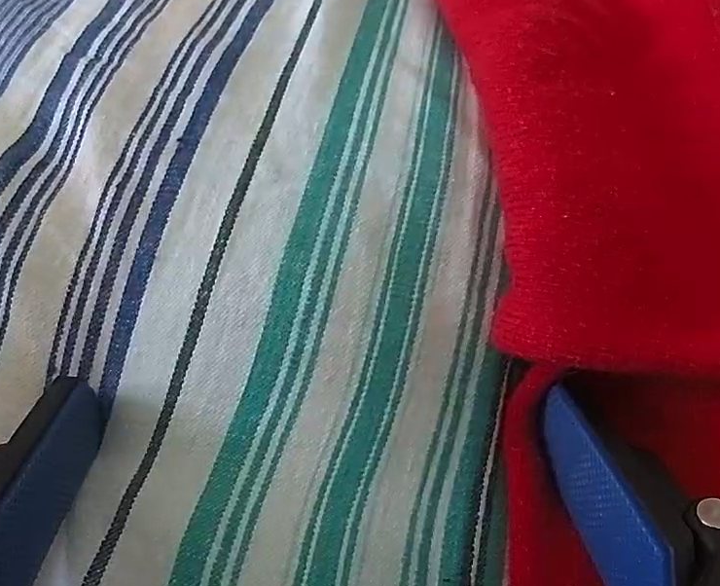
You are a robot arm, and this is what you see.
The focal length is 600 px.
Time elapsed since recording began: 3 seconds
How far from the striped bed cover @ (126, 65) is the surface at (268, 503)? Roughly is fine. Write numbers in words.
Eleven centimetres.
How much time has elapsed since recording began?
3 seconds have elapsed since recording began.
If you measured straight from the surface at (622, 472) to the surface at (234, 186) with a ruler, what would you get? Roughly is fine. Write numbers in words.
Eight centimetres.
Work out how far the surface at (268, 503) is from the camera's viewpoint. Roughly is fine. Write numbers in words.
Eight centimetres.
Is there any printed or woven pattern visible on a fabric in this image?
Yes, one of the fabrics has a pattern of stripes.
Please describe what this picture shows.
The picture shows a red fabric item lying on a pale cloth with blue, green and dark stripes, with the two blue and black fingers of a gripper at the lower edges.
Tell me how far into the scene the surface at (71, 166) sits, measured from the camera. Roughly is fine. Write numbers in words.
Eleven centimetres.
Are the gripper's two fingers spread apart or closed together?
The two gripper fingers are spread apart.
